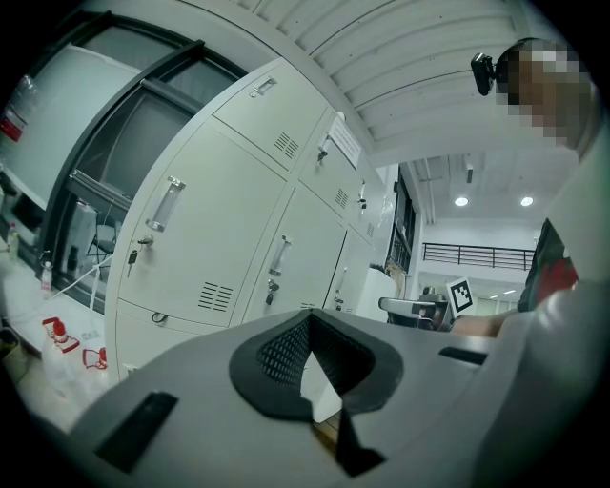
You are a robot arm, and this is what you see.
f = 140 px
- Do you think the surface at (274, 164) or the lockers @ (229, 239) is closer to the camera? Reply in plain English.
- I'd say the lockers @ (229, 239).
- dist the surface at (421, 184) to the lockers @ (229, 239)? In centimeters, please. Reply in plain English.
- Around 578.9 cm.
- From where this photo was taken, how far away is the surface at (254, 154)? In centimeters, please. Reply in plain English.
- Its depth is about 32.6 cm.
